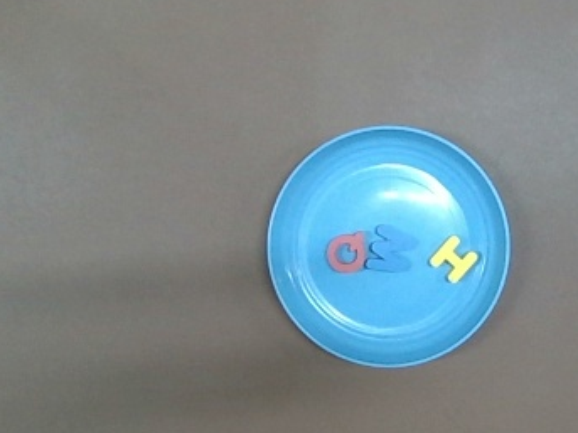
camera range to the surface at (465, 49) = 53.1 centimeters
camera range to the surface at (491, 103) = 52.9 centimeters
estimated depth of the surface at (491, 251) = 52.2 centimeters
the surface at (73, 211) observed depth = 59.4 centimeters
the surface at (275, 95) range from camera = 56.0 centimeters
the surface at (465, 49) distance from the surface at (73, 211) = 36.1 centimeters
